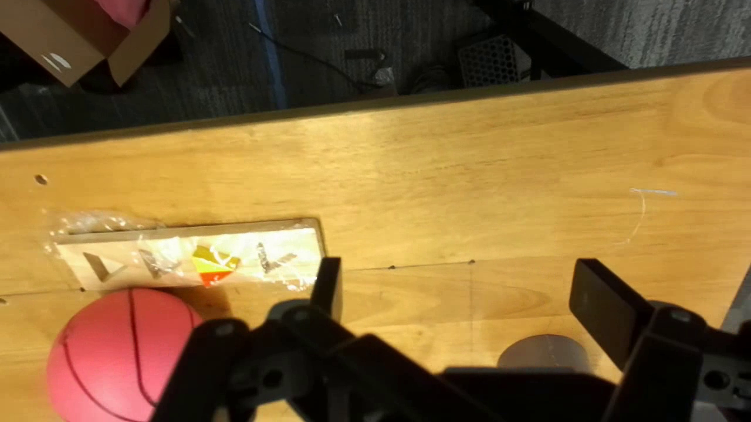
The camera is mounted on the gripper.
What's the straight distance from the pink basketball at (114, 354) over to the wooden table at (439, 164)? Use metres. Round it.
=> 0.28 metres
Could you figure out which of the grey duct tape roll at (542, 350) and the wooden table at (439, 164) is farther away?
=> the grey duct tape roll
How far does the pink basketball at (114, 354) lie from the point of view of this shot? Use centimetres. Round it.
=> 32 centimetres
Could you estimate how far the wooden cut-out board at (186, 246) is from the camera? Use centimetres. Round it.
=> 35 centimetres
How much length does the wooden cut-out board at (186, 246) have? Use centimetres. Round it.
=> 22 centimetres
